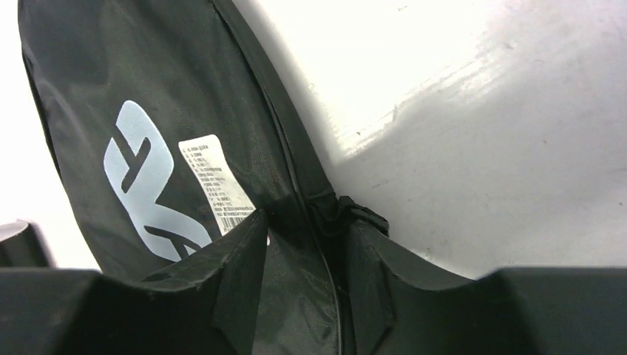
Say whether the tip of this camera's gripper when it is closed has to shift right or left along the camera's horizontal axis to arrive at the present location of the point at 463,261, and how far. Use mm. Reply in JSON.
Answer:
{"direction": "right", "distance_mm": 64}

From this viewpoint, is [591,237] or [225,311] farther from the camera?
[591,237]

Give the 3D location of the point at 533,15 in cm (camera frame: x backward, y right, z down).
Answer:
(-9.4, 6.6, -4.8)

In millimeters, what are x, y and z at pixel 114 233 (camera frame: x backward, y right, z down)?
(-220, -136, 39)

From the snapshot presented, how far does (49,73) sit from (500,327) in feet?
0.862

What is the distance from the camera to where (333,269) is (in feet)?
0.450

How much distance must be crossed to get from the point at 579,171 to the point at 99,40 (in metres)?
0.218

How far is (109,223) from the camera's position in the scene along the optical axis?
21.9 cm

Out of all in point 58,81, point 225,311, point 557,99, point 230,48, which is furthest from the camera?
point 58,81

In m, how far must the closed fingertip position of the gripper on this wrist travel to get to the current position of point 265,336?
0.075

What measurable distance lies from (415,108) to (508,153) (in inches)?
1.38

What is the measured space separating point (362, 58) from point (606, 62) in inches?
2.86

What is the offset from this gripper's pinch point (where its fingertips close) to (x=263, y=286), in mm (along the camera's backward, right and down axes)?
(-10, -21, 36)

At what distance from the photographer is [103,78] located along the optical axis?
6.87 inches

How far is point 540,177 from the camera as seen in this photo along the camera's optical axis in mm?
106

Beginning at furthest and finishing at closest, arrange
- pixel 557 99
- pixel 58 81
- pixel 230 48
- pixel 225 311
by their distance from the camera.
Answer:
pixel 58 81
pixel 230 48
pixel 557 99
pixel 225 311

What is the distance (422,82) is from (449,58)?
1.1 centimetres

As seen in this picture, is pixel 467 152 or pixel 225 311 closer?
pixel 225 311

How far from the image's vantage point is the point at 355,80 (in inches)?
4.98

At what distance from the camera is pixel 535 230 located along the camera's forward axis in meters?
0.111

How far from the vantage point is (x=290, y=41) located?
13.5 centimetres

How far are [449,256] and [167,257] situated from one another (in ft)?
0.533

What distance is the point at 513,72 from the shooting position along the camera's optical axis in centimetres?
10.1

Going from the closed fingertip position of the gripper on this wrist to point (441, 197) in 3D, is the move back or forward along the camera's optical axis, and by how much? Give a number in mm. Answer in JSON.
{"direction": "back", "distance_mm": 25}

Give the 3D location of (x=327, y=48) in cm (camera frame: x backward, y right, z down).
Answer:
(-12.8, 0.7, -5.1)

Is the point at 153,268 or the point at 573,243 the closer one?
the point at 573,243

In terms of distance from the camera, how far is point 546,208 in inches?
4.24
